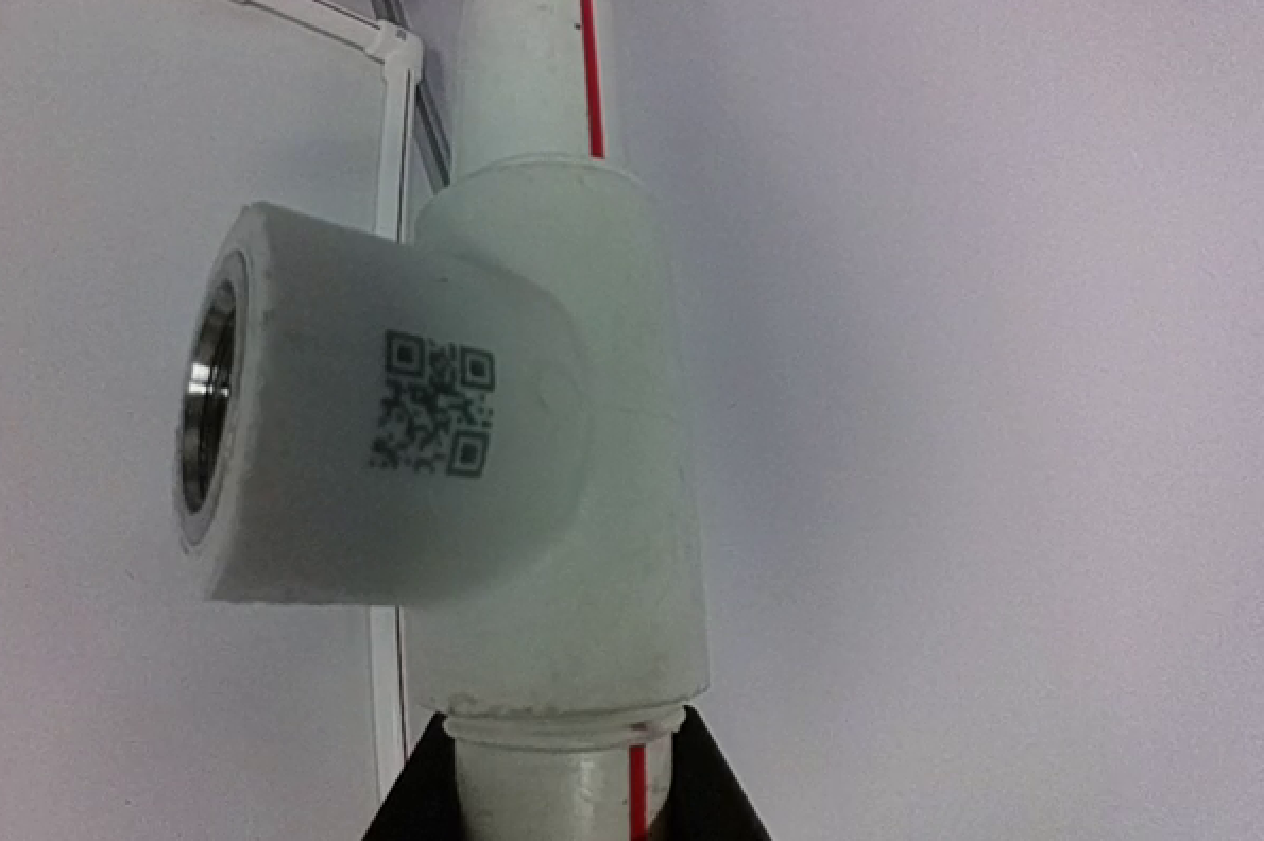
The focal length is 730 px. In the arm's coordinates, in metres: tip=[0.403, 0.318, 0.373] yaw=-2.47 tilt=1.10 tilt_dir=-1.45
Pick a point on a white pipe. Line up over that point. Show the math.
White pipe: at (542, 801)
Going straight down, the gripper lands at: (97, 640)
Error right in the image ~ -0.021 m, ignoring height (the point only appears right of the landing spot because of the viewpoint)
Error up in the image ~ -0.007 m
Image right, in the arm's axes = (cos(yaw), sin(yaw)) = (cos(-2.47), sin(-2.47)) = (-0.783, -0.622)
Image up, in the arm's axes = (-sin(yaw), cos(yaw)) = (0.622, -0.783)
Move = error right * image right + error up * image up = -0.021 * (-0.783, -0.622) + (-0.007) * (0.622, -0.783) = (0.012, 0.019) m
Goal = tip + move = (0.403, 0.318) + (0.012, 0.019) = (0.415, 0.337) m
Distance to move = sqrt(0.012**2 + 0.019**2) = 0.022 m
Lined up to begin with (within 0.02 m)? 0.022 >= 0.02, so no
